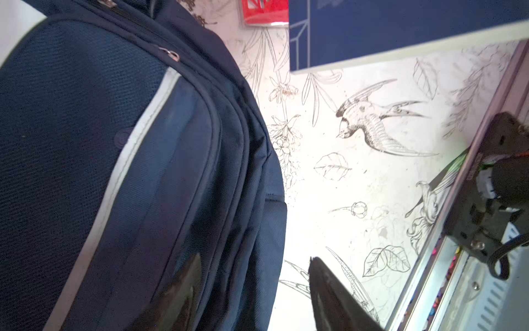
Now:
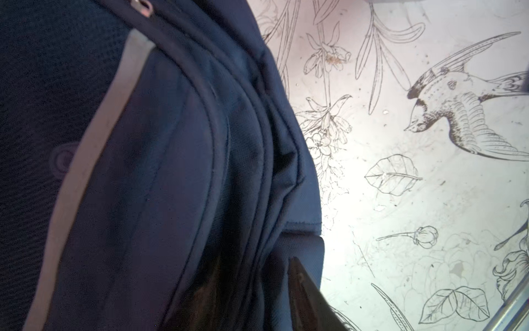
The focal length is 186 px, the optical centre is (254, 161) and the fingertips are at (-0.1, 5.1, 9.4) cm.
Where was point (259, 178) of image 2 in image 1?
[241, 152]
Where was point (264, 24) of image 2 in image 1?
[242, 70]
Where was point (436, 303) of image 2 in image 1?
[372, 260]
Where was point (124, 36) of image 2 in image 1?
[164, 70]
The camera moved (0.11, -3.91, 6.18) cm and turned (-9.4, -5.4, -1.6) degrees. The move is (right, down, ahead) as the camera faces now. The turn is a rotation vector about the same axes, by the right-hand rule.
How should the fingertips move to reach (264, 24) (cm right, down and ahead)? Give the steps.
In image 1: (242, 70)
Lens distortion: small
With the camera's turn undone = (242, 70) rotated by (9.4, 5.4, 1.6) degrees = (263, 29)
Disparity in y = 29 − 24 = 5 px, too small to triangulate
Depth ≈ 14.7 cm
Right of the camera ≈ 0.9 cm
Down from the camera ≈ -10.1 cm
Offset = (right, down, depth) − fingertips = (0.9, -10.1, 14.7) − (-0.1, 5.1, 9.4) = (1.0, -15.2, 5.3) cm
Between the fingers? no
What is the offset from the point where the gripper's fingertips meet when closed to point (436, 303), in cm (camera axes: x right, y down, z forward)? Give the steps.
In image 1: (372, 260)
Lens distortion: small
With the camera's turn undone = (372, 260) rotated by (9.4, 5.4, 1.6) degrees = (386, 232)
Disparity in y = 232 − 303 = -71 px
Pixels from centre = 232 − 161 = 71 px
Depth = (focal length × move down − pixels from centre × move ahead) ÷ disparity = (186 × (-3.91) − 71 × 6.18) ÷ (-71) = (-727.26 − 438.78) ÷ (-71) = -1166.04 ÷ (-71) = 16.4 cm
Right of the camera ≈ 16.1 cm
Down from the camera ≈ 11.7 cm
Offset = (right, down, depth) − fingertips = (16.1, 11.7, 16.4) − (-0.1, 5.1, 9.4) = (16.2, 6.6, 7.0) cm
Between the fingers? no
